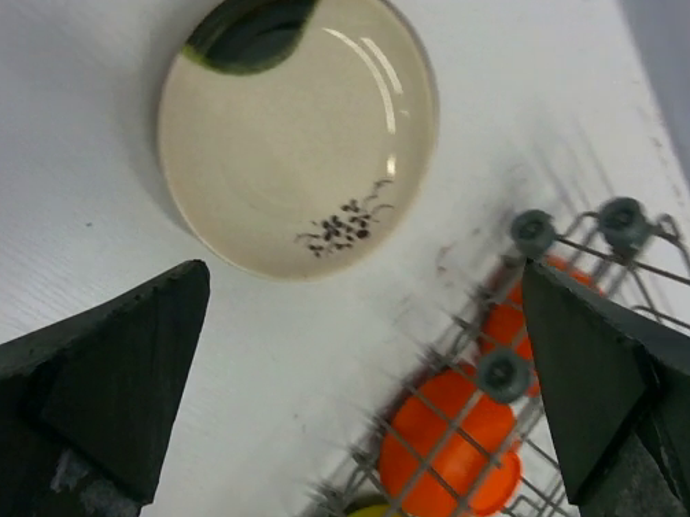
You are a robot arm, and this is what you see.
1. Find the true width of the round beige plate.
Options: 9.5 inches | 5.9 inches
5.9 inches
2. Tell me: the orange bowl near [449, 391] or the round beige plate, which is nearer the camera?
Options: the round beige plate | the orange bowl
the round beige plate
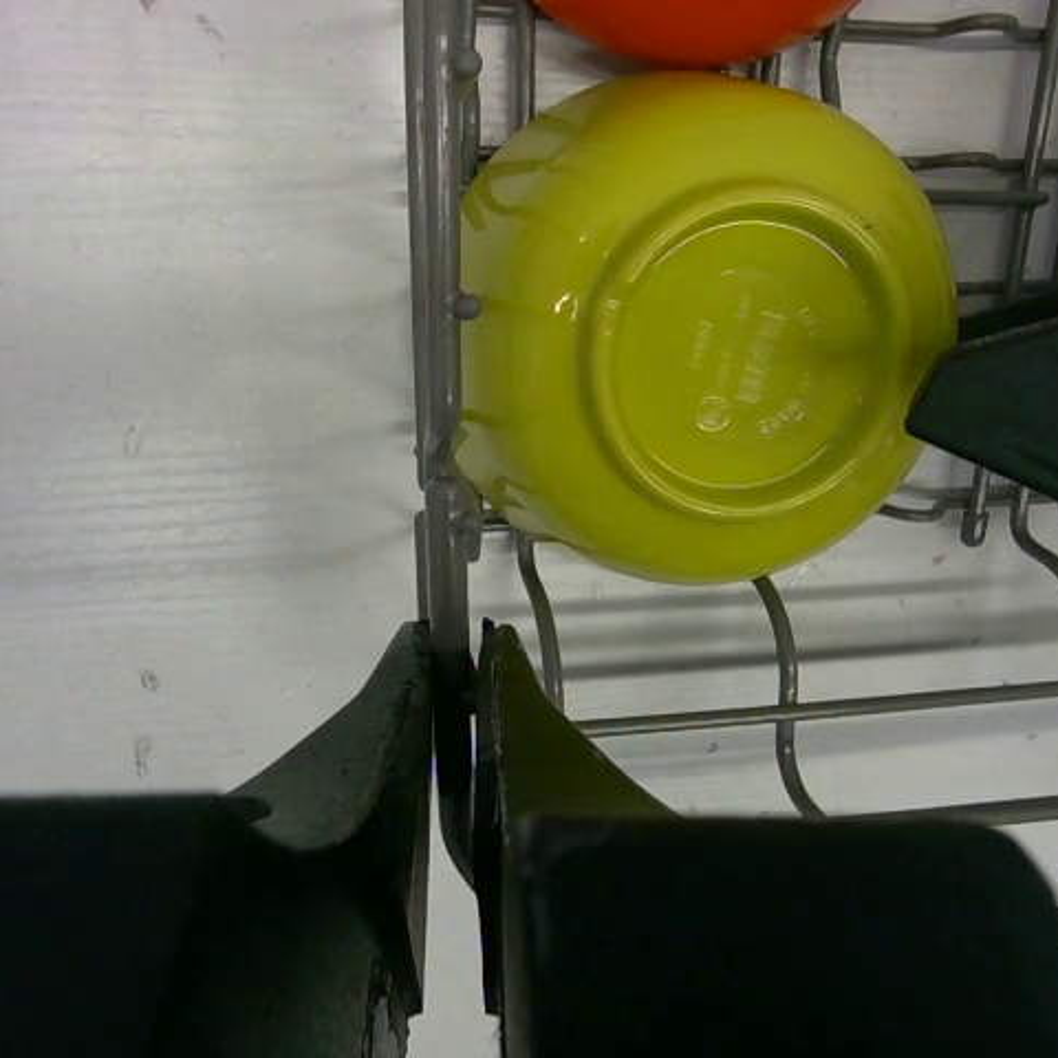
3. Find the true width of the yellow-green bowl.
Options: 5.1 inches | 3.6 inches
3.6 inches
